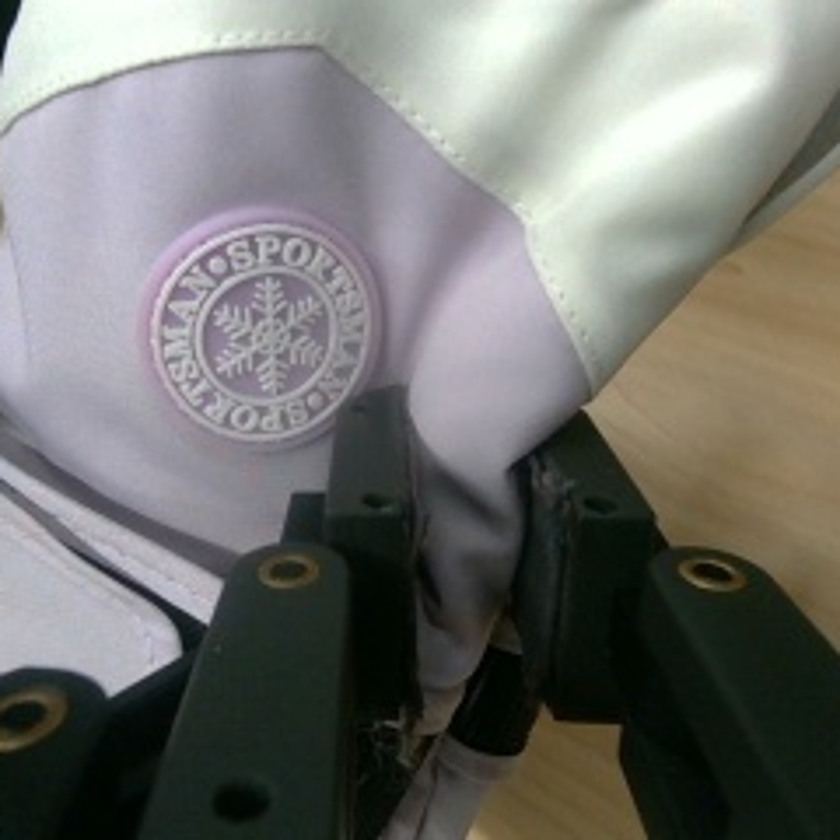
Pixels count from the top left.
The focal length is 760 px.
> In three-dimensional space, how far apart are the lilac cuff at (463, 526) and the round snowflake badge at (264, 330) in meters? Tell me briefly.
They're about 0.032 meters apart.
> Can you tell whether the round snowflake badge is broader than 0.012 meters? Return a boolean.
true
